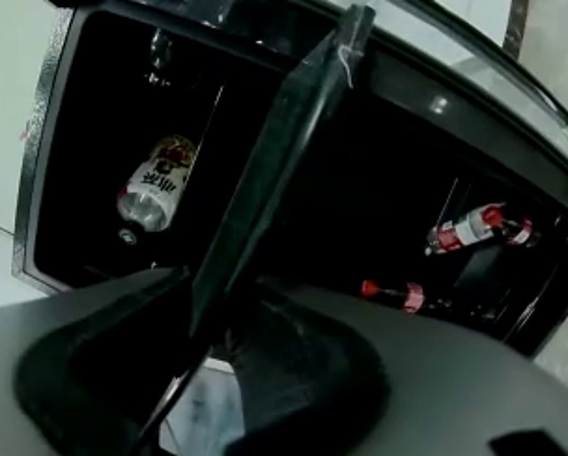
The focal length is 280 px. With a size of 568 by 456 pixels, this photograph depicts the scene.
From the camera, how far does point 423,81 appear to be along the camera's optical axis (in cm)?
19.7

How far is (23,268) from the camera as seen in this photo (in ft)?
0.899

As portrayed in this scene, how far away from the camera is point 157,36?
0.206 m

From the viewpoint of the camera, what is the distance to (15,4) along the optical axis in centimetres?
47.0

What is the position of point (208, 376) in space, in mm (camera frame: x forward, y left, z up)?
(1024, 249, -559)

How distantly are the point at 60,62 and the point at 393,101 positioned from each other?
30.1cm

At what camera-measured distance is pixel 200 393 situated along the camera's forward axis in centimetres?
95.8

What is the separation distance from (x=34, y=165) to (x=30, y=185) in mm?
27

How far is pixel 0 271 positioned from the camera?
2.610 ft

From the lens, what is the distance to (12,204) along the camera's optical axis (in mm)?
839

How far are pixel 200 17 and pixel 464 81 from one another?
0.216 m

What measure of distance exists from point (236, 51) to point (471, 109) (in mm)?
210

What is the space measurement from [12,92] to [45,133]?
35.80 inches

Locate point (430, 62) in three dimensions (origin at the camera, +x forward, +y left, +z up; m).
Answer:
(0.188, -0.120, 0.116)

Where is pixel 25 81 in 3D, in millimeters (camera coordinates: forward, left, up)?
(618, 891, 457)

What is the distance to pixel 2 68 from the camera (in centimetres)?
57.0

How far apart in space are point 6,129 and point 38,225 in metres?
0.922

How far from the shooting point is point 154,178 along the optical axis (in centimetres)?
36.5
